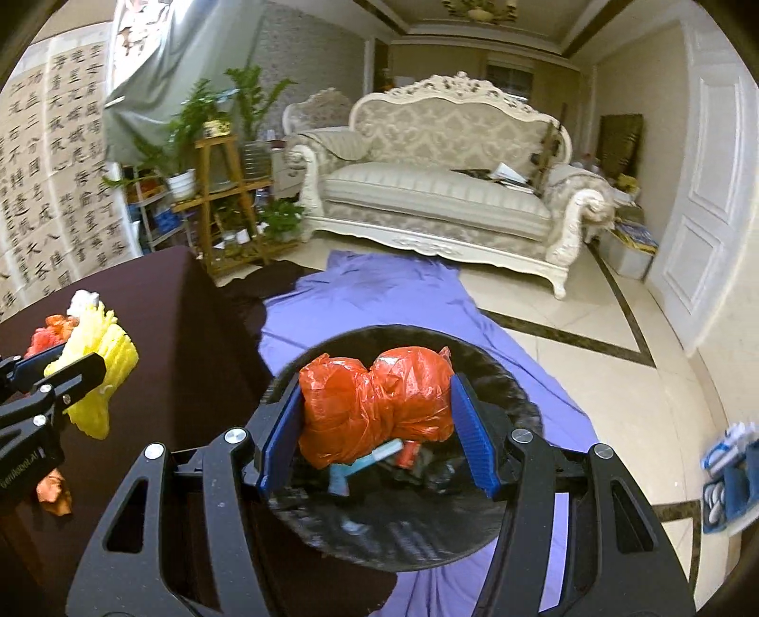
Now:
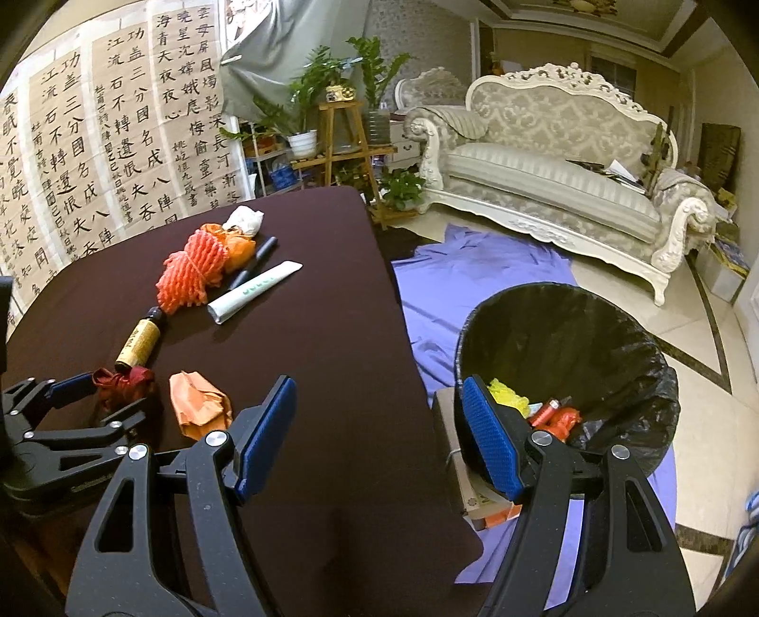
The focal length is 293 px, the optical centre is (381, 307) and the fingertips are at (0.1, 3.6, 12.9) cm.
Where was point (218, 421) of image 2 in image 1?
[61, 499]
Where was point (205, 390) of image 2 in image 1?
[50, 476]
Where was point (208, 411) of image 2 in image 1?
[54, 492]
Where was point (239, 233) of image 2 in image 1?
[73, 322]
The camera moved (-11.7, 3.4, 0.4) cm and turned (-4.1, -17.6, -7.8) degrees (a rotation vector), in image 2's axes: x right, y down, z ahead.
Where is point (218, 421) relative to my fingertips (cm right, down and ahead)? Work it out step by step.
Match in image 1: (61, 499)
Lens distortion: too large to triangulate
Estimated depth ~ 13.5 cm
Right of the camera ~ -9.0 cm
Down from the camera ~ 6.3 cm
Offset = (right, down, depth) - fingertips = (-9.0, 6.3, 13.5) - (0.1, 3.6, 12.9) = (-9.1, 2.7, 0.6) cm
Would the fingertips close on that exact spot? no
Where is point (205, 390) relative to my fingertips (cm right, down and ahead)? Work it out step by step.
Match in image 1: (50, 476)
Lens distortion: too large to triangulate
Estimated depth ~ 14.3 cm
Right of the camera ~ -10.2 cm
Down from the camera ~ 4.8 cm
Offset = (right, down, depth) - fingertips = (-10.2, 4.8, 14.3) - (0.1, 3.6, 12.9) = (-10.3, 1.2, 1.4) cm
Would the fingertips close on that exact spot? no
